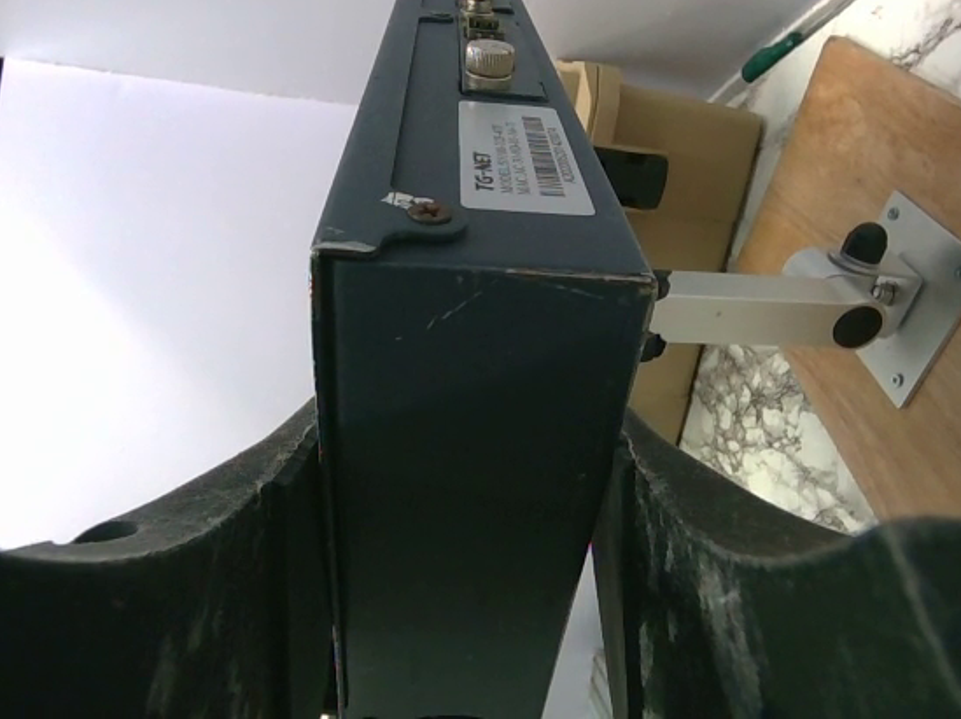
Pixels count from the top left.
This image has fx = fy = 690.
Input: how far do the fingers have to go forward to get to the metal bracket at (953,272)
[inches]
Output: roughly 6.9 in
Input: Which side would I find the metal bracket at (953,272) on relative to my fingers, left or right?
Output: right
